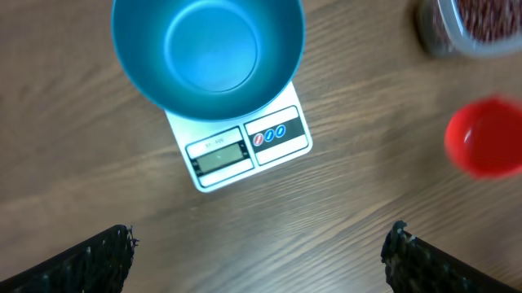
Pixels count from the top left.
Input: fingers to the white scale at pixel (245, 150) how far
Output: 22.5 cm
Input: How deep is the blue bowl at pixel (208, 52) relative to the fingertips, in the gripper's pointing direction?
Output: 23.8 cm
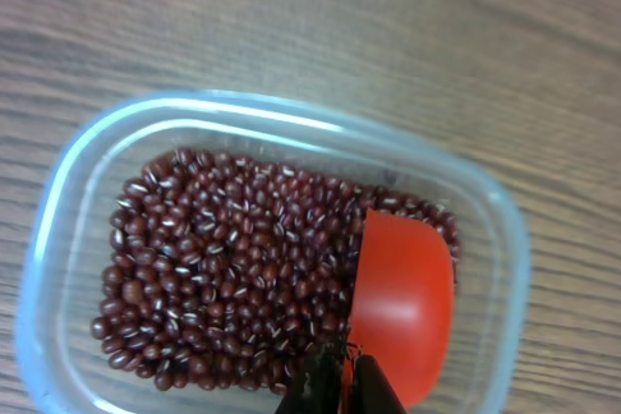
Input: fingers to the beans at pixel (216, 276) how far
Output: 8.4 cm
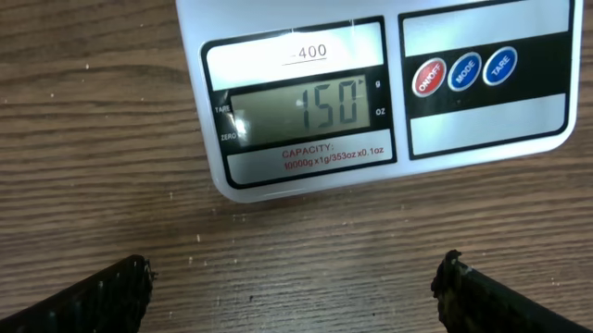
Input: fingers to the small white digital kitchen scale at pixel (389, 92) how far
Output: 7.5 cm
